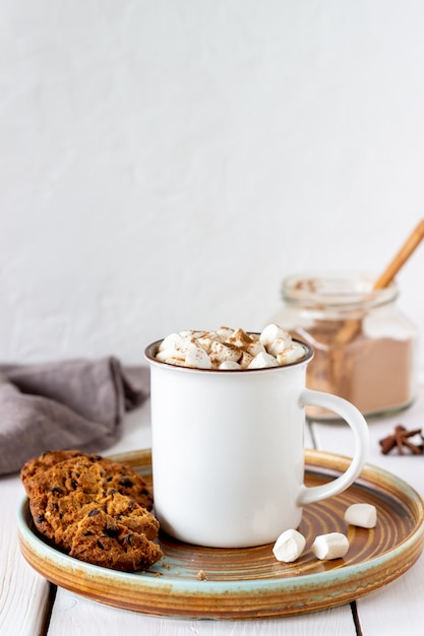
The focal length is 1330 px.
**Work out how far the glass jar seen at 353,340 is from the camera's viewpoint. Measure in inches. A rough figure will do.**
Roughly 37 in from the viewpoint.

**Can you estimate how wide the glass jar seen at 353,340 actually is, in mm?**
It's about 82 mm across.

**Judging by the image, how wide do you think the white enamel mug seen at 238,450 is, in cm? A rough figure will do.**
Maybe 9 cm.

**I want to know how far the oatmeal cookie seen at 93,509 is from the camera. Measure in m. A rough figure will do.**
0.66 m from the camera.

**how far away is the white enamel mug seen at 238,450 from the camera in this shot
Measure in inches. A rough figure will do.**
Close to 26 in.

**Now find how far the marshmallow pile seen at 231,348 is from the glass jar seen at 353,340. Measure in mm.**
Around 291 mm.

